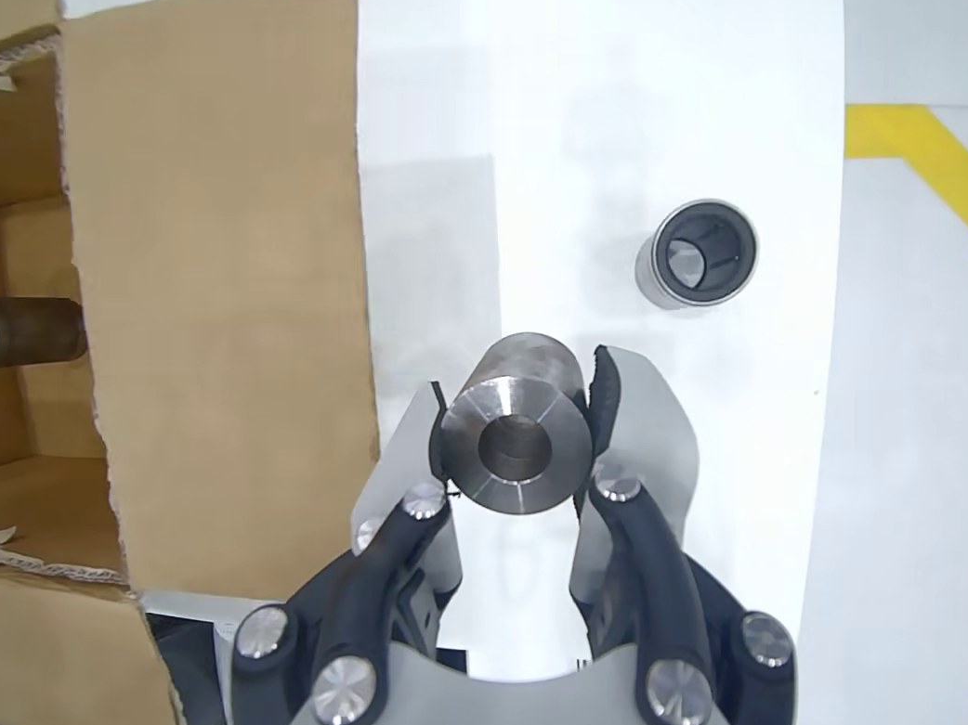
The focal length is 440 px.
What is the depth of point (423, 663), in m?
0.063
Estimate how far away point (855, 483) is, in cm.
84.1
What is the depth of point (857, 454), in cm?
83.5
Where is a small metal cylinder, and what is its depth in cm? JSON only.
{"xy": [515, 430], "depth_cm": 11.1}
